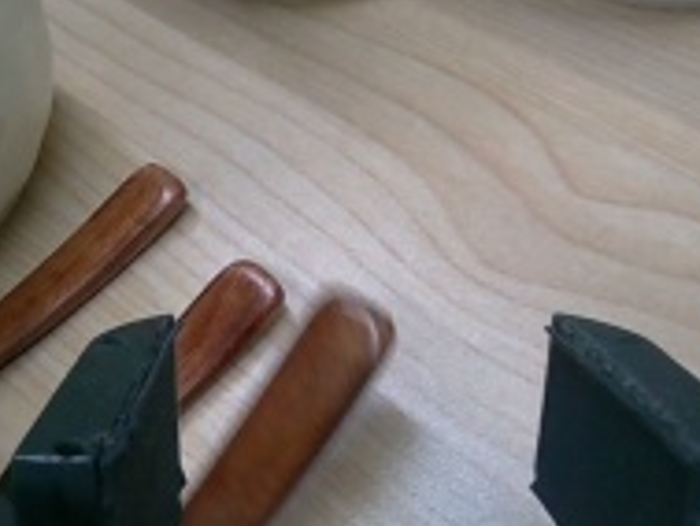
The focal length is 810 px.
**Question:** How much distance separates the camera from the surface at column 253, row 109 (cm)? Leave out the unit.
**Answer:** 19.9

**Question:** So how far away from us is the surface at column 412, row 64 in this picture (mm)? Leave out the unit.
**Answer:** 198

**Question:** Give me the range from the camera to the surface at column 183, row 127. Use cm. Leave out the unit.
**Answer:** 20.0

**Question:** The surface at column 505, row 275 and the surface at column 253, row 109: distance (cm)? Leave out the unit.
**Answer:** 7.8

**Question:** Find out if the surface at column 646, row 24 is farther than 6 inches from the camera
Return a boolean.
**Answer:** True

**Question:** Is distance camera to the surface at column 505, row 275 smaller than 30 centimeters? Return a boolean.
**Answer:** True

